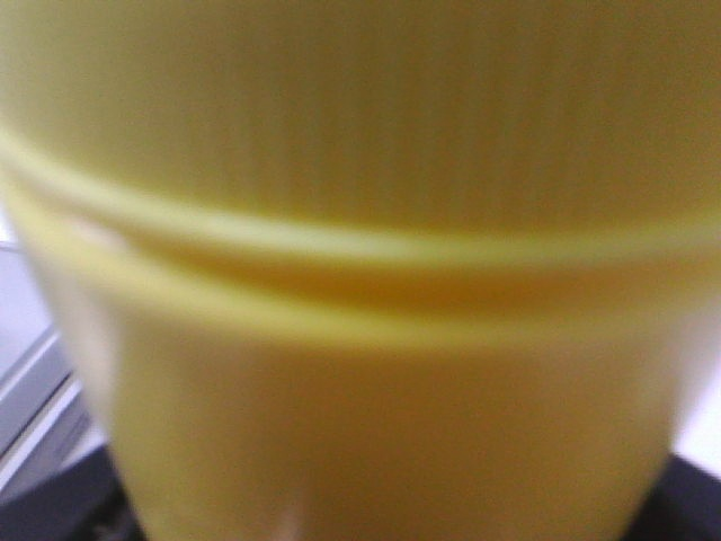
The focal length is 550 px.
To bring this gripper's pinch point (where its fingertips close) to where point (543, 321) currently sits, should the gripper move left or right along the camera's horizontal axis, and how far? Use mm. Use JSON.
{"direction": "right", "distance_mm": 20}

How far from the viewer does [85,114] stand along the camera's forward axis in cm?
7.6

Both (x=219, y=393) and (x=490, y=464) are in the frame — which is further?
(x=219, y=393)

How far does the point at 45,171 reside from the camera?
84mm

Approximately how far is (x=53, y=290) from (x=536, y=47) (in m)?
0.074

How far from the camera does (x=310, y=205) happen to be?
73 millimetres

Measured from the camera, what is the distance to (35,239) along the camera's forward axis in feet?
0.291

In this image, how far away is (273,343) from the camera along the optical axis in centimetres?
6.2

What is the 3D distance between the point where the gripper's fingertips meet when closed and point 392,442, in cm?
6.3

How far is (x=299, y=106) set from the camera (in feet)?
0.221

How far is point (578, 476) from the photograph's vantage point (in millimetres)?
83

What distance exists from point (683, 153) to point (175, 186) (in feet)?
0.222

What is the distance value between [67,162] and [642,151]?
7.9 cm

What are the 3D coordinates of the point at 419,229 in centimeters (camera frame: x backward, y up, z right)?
(-7.2, 0.4, 0.8)

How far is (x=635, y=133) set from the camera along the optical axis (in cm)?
6.9

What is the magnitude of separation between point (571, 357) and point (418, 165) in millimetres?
29

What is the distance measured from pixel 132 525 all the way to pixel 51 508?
1.0 centimetres

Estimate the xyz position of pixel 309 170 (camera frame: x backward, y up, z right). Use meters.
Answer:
(-0.072, 0.011, -0.006)

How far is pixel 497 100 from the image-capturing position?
0.065 m

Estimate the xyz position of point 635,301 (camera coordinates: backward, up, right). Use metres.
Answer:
(-0.076, -0.006, 0.038)

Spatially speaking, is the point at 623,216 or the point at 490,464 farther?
the point at 623,216

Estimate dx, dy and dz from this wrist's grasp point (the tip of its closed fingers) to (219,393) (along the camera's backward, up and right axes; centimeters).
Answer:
(3.2, 1.1, -2.4)
